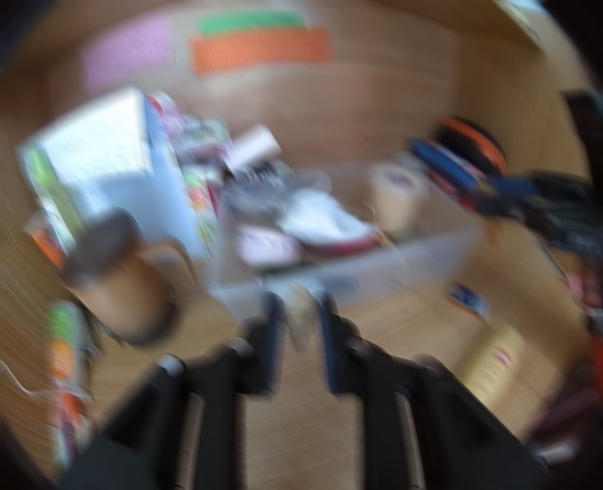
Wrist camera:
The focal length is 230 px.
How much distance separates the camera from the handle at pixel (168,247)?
16.5 cm
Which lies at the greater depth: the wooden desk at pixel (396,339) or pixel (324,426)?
the wooden desk at pixel (396,339)
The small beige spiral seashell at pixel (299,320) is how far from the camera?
11.0 cm
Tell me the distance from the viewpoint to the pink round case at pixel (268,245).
20.9 cm
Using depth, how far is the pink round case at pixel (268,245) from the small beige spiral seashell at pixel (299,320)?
10.9 cm
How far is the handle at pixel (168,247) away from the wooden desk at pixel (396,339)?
21.6 cm
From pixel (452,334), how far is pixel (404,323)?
5.6 cm
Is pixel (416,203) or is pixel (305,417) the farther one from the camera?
pixel (416,203)
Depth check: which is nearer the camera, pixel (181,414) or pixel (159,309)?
pixel (181,414)
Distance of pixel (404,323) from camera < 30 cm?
yes
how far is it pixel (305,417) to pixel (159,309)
15.8 cm
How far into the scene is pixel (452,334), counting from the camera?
18.6 cm
